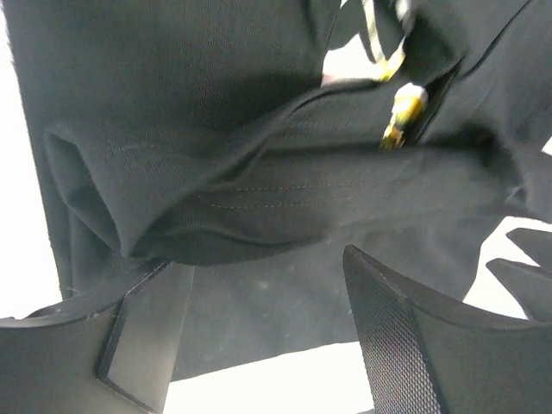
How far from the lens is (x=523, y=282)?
0.196m

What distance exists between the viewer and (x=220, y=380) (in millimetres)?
265

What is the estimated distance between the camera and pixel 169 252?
11.5 cm

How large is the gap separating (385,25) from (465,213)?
0.133m

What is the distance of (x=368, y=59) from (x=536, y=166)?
12.5 centimetres

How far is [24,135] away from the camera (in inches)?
4.55

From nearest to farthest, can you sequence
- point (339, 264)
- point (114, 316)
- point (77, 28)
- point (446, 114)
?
point (114, 316) < point (77, 28) < point (446, 114) < point (339, 264)

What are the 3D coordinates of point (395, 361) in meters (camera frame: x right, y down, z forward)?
(0.033, 0.040, 0.088)

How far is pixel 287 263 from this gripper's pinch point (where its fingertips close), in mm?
31

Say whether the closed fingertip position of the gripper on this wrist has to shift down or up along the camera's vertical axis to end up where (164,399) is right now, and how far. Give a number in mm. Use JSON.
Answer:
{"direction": "down", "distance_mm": 46}

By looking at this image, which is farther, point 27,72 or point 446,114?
point 446,114

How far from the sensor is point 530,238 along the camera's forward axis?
215mm

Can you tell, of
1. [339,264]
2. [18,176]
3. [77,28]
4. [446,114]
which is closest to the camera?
[77,28]

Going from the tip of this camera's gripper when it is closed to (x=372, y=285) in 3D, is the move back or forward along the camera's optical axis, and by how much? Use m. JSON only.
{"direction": "back", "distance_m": 0.043}

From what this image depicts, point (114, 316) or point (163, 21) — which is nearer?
point (114, 316)

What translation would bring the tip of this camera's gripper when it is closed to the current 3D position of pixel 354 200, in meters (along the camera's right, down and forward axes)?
(0.043, -0.023, 0.013)

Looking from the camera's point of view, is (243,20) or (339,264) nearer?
(243,20)

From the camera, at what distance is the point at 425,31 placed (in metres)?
0.134

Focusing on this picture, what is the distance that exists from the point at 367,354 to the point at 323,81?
0.107 metres

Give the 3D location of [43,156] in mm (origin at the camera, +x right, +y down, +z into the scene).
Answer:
(-81, -19, 121)

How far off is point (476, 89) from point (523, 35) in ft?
0.115

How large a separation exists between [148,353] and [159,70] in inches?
3.58

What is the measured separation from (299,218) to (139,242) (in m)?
0.069

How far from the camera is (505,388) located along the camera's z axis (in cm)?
5.2

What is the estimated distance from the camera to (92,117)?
0.382ft

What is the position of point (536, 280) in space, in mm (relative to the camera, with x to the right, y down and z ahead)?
(152, 40, 189)

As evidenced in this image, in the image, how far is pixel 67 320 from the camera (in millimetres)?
63
